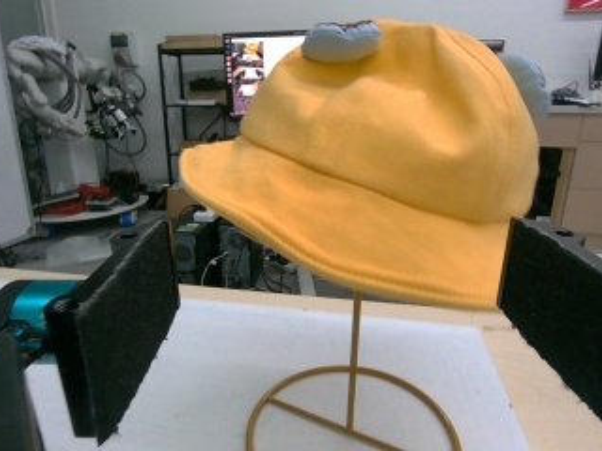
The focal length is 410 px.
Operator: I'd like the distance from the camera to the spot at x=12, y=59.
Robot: 230 centimeters
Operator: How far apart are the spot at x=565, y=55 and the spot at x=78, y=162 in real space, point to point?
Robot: 339 centimeters
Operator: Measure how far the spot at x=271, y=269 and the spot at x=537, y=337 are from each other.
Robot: 209 centimeters
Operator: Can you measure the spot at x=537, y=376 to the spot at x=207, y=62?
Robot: 323 centimeters
